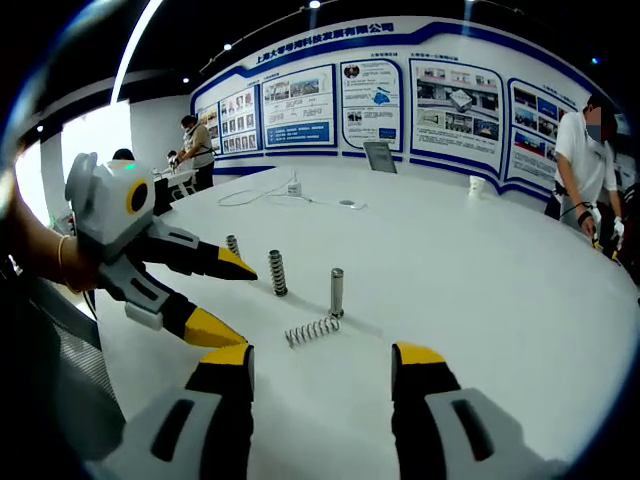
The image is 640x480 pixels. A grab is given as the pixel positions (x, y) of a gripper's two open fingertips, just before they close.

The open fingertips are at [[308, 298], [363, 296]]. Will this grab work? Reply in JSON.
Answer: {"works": true}

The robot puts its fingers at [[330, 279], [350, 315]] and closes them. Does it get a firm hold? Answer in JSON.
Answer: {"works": true}

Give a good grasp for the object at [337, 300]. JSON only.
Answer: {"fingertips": [[319, 294], [352, 300]]}

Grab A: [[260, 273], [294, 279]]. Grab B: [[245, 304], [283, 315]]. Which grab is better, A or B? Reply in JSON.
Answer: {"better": "A", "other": "misses"}

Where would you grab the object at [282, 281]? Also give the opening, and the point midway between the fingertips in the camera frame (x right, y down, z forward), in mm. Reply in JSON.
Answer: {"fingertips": [[266, 273], [290, 276]], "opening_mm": 31, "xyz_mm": [-52, 32, 238]}

